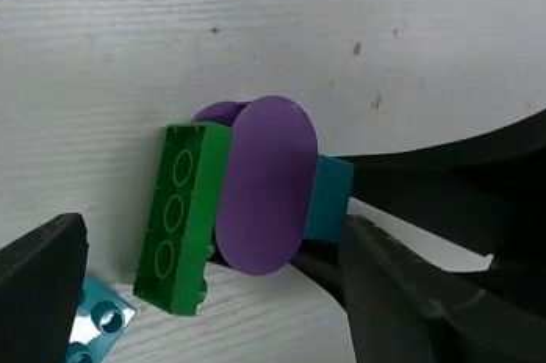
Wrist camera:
Question: For alignment with the green brick at 169,283, what lateral step should the arm take, in cm?
Answer: 1.8 centimeters left

Question: How far does the hand have to reach forward to get level with the green brick at 169,283, in cm?
Answer: 1.3 centimeters

